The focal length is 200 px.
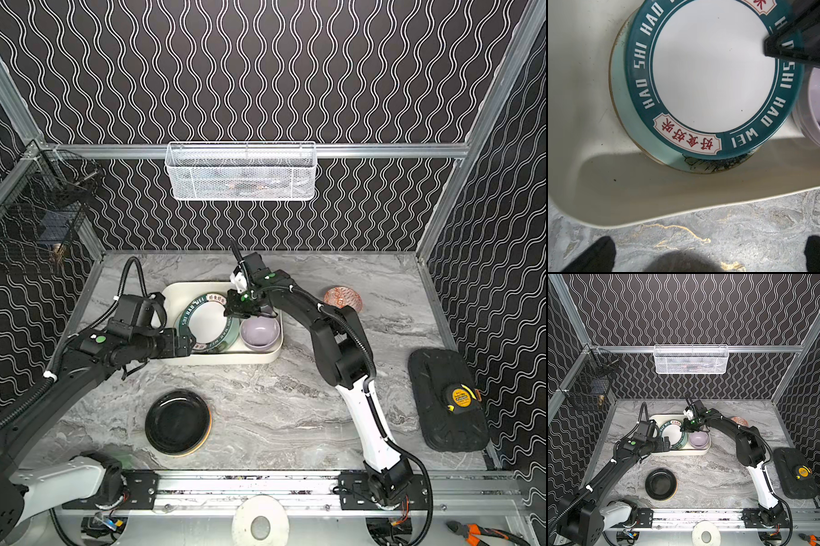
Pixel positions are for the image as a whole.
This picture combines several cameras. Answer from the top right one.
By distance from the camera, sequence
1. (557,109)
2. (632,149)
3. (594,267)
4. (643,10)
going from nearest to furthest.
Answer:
(594,267), (557,109), (643,10), (632,149)

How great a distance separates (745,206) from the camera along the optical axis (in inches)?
9.58

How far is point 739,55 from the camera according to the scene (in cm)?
21.2

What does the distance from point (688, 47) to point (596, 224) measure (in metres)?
0.170

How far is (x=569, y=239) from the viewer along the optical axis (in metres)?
0.218

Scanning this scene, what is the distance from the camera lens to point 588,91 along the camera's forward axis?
232 mm

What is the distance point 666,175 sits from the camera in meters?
0.233

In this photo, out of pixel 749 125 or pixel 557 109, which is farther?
pixel 749 125

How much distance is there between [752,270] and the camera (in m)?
0.237

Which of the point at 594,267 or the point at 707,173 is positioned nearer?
the point at 594,267

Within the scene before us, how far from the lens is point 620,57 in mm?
218

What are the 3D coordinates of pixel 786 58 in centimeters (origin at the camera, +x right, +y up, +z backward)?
(10.6, 7.5, -19.5)

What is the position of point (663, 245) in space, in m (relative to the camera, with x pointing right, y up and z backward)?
(-0.021, -0.112, -0.228)

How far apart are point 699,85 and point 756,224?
0.174 meters

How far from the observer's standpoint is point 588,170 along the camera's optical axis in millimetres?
224

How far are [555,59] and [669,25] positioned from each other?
0.104 m

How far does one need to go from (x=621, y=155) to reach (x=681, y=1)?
0.528 feet
